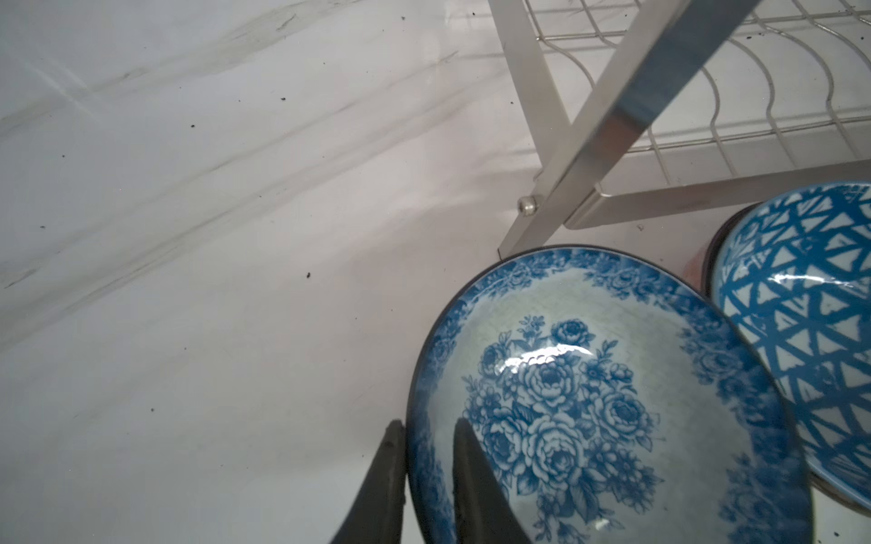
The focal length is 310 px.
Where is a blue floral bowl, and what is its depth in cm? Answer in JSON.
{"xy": [612, 390], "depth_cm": 12.8}
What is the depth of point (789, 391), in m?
0.14
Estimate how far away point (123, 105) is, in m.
0.21
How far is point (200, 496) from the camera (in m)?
0.14
